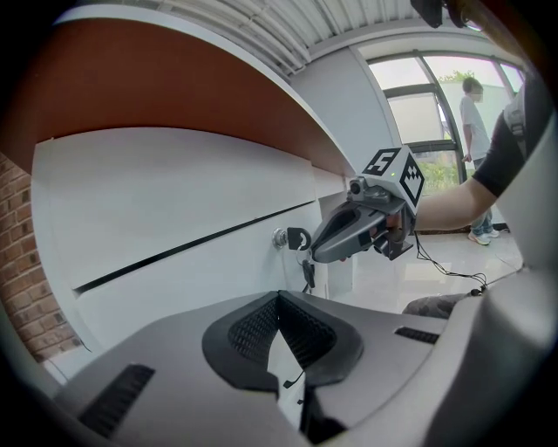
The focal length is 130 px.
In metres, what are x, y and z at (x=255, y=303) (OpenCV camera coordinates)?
(-0.016, 0.056, 0.087)

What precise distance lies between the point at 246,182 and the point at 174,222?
0.236 ft

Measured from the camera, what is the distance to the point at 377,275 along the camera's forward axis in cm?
83.1

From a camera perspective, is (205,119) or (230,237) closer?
(205,119)

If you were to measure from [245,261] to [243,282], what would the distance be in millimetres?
21

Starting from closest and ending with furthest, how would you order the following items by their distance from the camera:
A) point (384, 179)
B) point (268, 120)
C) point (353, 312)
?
point (353, 312) → point (268, 120) → point (384, 179)

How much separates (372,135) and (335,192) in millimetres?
1591

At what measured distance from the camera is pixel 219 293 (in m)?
0.089

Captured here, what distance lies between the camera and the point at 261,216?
136mm

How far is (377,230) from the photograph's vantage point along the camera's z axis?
149 millimetres

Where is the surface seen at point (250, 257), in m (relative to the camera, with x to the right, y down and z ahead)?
(-0.027, 0.032, 0.129)

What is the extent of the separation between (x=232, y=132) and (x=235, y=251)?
107mm

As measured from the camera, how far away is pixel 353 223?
15.7 cm

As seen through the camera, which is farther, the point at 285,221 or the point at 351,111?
the point at 351,111

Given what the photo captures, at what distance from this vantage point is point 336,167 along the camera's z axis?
1.144 ft

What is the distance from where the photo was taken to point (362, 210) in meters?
0.163

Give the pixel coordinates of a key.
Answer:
(295, 237)

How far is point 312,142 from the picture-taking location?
155 mm
